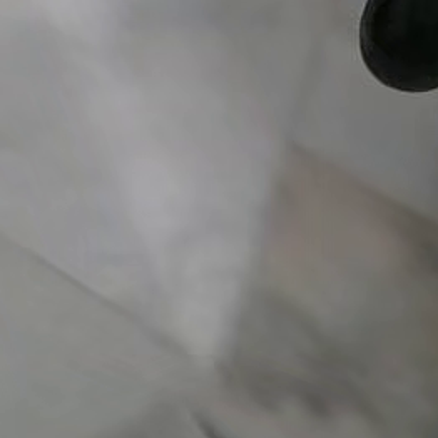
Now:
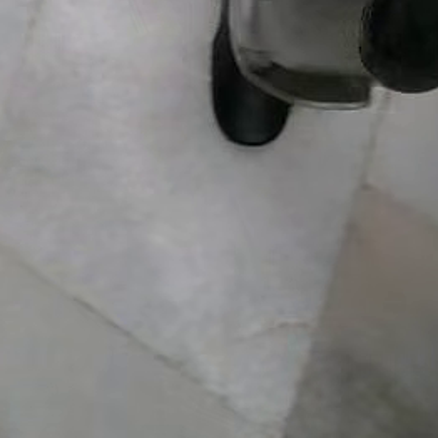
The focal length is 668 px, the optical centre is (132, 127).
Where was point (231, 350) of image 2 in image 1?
[170, 293]
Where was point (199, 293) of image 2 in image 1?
[141, 245]
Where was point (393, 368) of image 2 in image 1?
[313, 305]
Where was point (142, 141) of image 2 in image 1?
[87, 107]
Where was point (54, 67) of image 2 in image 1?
[0, 38]
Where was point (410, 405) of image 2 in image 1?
[326, 335]
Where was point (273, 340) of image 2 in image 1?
[207, 284]
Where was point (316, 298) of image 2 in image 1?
[246, 247]
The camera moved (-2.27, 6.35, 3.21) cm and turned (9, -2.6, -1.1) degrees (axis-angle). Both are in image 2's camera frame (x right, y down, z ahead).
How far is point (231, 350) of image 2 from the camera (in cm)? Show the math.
In image 1: (170, 293)
Lens distortion: small
With the camera's turn undone = (170, 293) rotated by (-9, 2.6, 1.1) degrees = (199, 412)
Shift in y = 412 − 350 = 62 px
Pixels from centre = 412 − 127 = 285 px
Depth = (focal length × move down − pixels from centre × move ahead) / shift = (668 × 6.35 − 285 × 3.21) / 62 = (4241.8 − 914.85) / 62 = 3326.95 / 62 = 53.7 cm
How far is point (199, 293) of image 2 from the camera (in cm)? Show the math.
In image 1: (141, 245)
Lens distortion: small
With the camera's turn undone = (141, 245) rotated by (-9, 2.6, 1.1) degrees = (169, 358)
Shift in y = 358 − 293 = 65 px
Pixels from centre = 358 − 127 = 231 px
Depth = (focal length × move down − pixels from centre × move ahead) / shift = (668 × 6.35 − 231 × 3.21) / 65 = (4241.8 − 741.51) / 65 = 3500.29 / 65 = 53.9 cm
